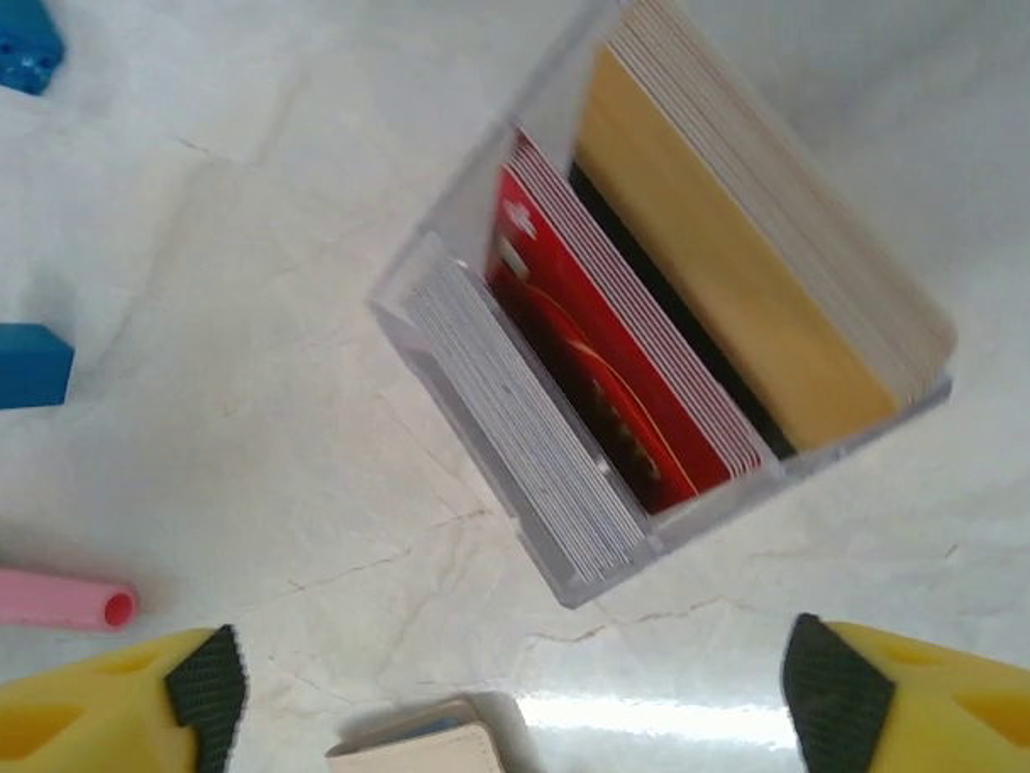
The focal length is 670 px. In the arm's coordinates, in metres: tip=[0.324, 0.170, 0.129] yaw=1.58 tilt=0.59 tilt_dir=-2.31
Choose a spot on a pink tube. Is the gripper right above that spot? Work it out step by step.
Pink tube: at (46, 597)
Spot straight below the gripper: (639, 546)
Gap right in the picture ≈ -0.305 m
Gap up in the picture ≈ -0.068 m
Picture right, in the arm's axes = (cos(yaw), sin(yaw)) = (cos(1.58), sin(1.58)) = (-0.009, 1.000)
Picture up, in the arm's axes = (-sin(yaw), cos(yaw)) = (-1.000, -0.009)
Move = gap right × picture right + gap up × picture up = -0.305 × (-0.009, 1.000) + (-0.068) × (-1.000, -0.009) = (0.071, -0.304) m
Goal = tip + move = (0.324, 0.170) + (0.071, -0.304) = (0.395, -0.134) m
Length of the move = √(0.071² + (-0.304)²) = 0.312 m
Lined up (within 0.02 m)? 0.312 ≥ 0.02, so no
